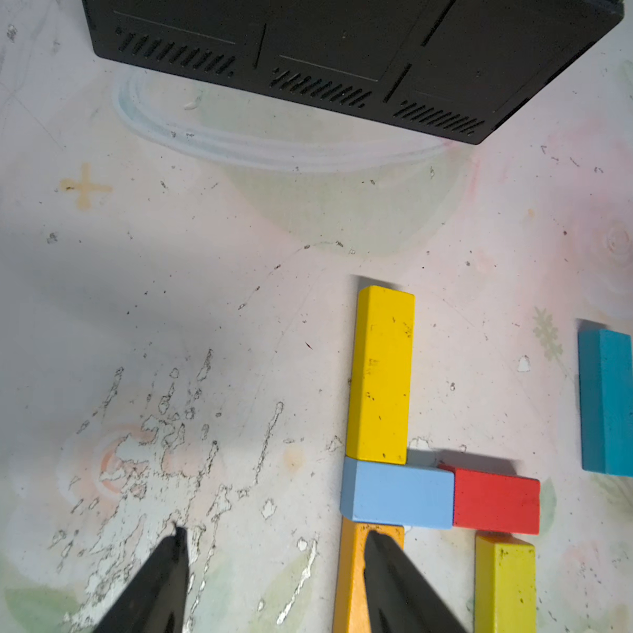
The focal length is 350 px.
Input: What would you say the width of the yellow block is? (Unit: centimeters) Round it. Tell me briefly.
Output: Best guess: 3cm.
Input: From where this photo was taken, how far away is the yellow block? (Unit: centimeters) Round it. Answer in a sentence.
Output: The depth is 19cm.
